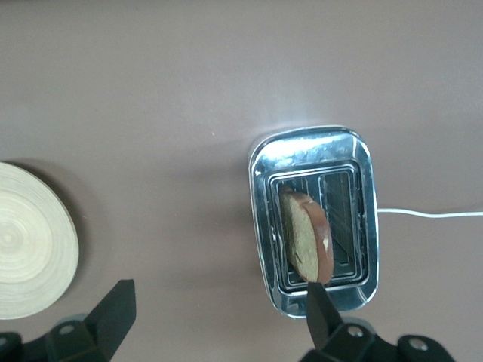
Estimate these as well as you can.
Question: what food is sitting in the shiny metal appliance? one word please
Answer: bread

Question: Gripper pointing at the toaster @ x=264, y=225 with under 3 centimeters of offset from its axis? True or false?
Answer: false

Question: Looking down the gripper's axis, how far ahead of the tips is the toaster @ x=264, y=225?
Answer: about 20.6 centimeters

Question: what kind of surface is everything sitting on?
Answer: it's a plain, smooth greyish-brown surface.

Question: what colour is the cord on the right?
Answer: white

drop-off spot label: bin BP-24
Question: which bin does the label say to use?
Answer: bin BP-24

